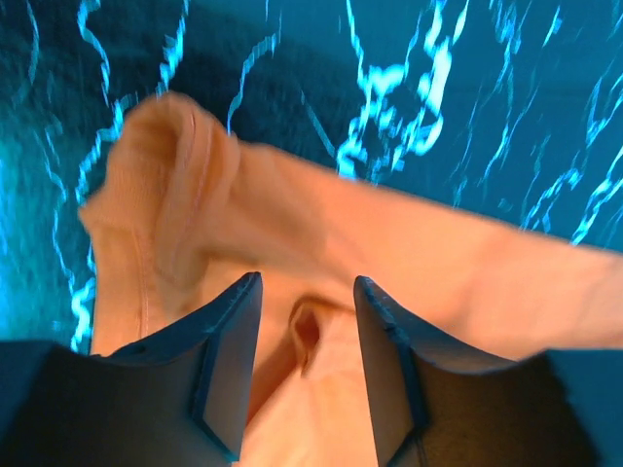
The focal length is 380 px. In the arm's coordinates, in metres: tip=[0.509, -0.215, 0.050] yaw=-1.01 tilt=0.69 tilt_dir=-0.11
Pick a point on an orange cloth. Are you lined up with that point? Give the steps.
Orange cloth: pixel (198, 208)
Spot straight below the gripper: (289, 269)
Gap right in the picture ≈ -0.038 m
Gap up in the picture ≈ 0.035 m
Picture right, in the arm's axes = (cos(yaw), sin(yaw)) = (cos(-1.01), sin(-1.01)) = (0.532, -0.847)
Picture up, in the arm's axes = (-sin(yaw), cos(yaw)) = (0.847, 0.532)
Move = gap right × picture right + gap up × picture up = -0.038 × (0.532, -0.847) + 0.035 × (0.847, 0.532) = (0.009, 0.051) m
Goal = tip + move = (0.509, -0.215) + (0.009, 0.051) = (0.518, -0.164) m
Length of the move = √(0.009² + 0.051²) = 0.052 m
Lined up (within 0.02 m)? 0.052 ≥ 0.02, so no
